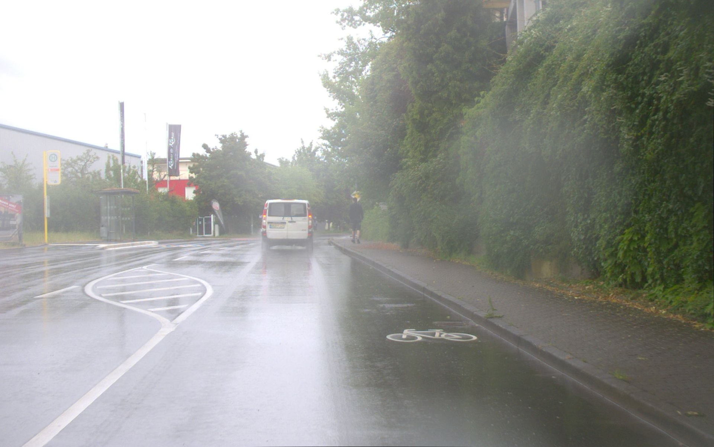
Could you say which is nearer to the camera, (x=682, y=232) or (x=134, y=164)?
(x=682, y=232)

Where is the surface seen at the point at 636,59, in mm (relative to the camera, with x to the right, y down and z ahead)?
(3168, -1781, 14316)

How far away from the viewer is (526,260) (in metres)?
21.5

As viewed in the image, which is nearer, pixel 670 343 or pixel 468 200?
pixel 670 343

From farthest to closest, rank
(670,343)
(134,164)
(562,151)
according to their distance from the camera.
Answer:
(134,164) > (562,151) > (670,343)

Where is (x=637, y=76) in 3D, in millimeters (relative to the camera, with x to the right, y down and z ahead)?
(3129, -1562, 14090)

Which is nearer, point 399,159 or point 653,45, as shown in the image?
point 653,45

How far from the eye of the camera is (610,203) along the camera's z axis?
1747 cm

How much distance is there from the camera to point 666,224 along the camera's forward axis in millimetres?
15351

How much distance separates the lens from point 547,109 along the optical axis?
18871mm

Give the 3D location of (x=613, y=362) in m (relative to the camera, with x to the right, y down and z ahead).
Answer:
(2.21, 1.21, 10.87)

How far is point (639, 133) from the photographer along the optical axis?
14.4 meters

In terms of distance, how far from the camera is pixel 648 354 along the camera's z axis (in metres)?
11.3

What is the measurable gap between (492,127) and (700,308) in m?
12.4

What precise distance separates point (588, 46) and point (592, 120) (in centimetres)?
107

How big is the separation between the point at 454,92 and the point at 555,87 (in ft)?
45.9

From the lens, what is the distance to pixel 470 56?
32819 millimetres

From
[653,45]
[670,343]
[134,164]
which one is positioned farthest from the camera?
[134,164]

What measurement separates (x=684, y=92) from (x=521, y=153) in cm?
714

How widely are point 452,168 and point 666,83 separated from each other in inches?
713

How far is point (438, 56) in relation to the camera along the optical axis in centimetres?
3321

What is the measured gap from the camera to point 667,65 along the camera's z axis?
14.0 m

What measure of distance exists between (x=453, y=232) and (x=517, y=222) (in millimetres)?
7964
